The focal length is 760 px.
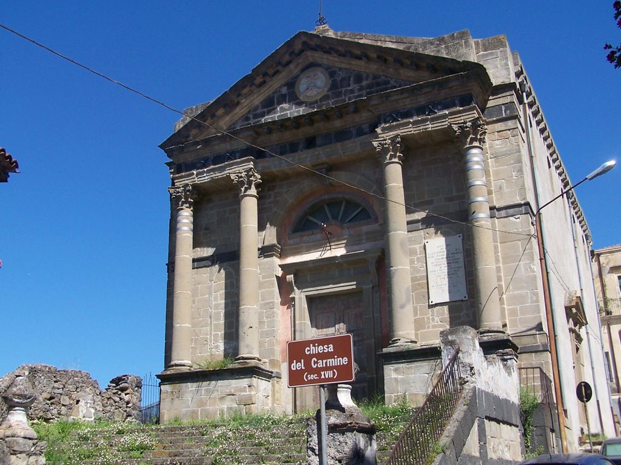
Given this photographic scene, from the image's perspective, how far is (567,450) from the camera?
1653 cm

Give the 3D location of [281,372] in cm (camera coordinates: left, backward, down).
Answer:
(76, -2017, 369)

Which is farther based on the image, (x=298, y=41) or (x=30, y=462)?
(x=298, y=41)

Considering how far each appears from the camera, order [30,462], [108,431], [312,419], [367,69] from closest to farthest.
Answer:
[312,419] → [30,462] → [108,431] → [367,69]

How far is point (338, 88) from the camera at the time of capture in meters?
21.0

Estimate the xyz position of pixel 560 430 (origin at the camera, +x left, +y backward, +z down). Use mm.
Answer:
(-5394, -16500, 4293)

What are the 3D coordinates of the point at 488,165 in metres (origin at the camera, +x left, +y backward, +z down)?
(-4.45, -19.09, -1.68)

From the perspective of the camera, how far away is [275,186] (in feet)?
71.0

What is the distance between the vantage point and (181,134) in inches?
880

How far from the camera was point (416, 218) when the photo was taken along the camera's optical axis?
1944 centimetres

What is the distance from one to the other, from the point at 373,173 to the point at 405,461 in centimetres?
1118

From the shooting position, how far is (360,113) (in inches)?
796

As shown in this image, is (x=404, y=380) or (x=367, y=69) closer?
(x=404, y=380)

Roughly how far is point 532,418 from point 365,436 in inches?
274

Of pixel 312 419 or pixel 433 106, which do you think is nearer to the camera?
pixel 312 419

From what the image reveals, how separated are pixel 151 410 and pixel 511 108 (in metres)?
13.1

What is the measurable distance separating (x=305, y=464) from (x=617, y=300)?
34.6 meters

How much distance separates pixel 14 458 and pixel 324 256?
10.4 m

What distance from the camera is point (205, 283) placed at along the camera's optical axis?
70.9ft

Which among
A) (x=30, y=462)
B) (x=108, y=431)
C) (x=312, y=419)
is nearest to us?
(x=312, y=419)

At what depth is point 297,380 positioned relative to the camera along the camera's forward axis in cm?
813

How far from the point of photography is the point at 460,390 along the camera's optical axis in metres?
12.4

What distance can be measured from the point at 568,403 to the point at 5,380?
41.0 ft
